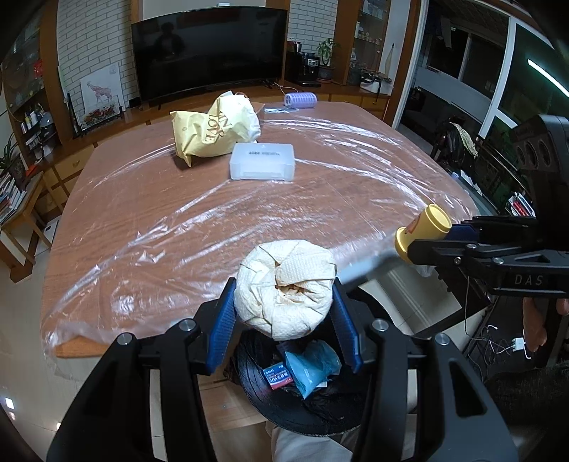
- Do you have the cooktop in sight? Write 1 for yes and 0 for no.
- 0
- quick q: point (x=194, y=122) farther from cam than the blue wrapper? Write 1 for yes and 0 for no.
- 0
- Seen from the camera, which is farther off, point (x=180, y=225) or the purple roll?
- the purple roll
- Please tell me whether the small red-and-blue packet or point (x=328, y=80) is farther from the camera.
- point (x=328, y=80)
